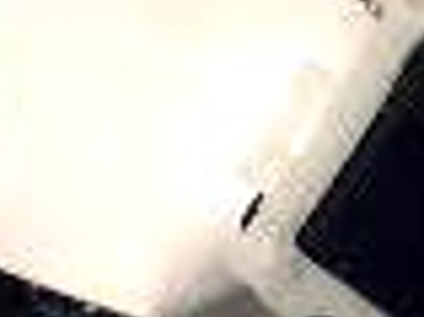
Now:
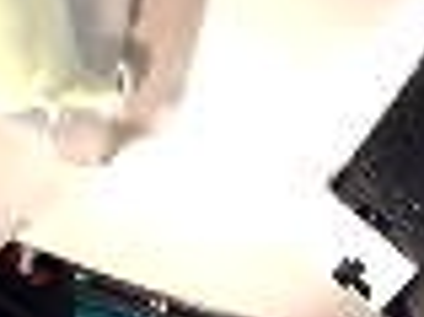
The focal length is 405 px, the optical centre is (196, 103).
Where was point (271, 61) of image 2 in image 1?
[26, 14]
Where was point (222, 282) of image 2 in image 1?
[83, 271]
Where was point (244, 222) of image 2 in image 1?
[69, 198]
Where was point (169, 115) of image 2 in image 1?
out of view
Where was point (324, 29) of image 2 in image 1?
out of view
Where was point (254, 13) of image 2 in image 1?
out of view
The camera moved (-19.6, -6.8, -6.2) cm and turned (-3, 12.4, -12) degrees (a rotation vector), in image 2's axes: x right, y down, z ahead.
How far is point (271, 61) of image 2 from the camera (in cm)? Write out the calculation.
Same point in image 1: (26, 14)
Lens distortion: too large to triangulate
Depth ≈ 27.8 cm
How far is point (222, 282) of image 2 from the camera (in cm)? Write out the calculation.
Same point in image 1: (83, 271)
Lens distortion: too large to triangulate
Depth ≈ 33.5 cm
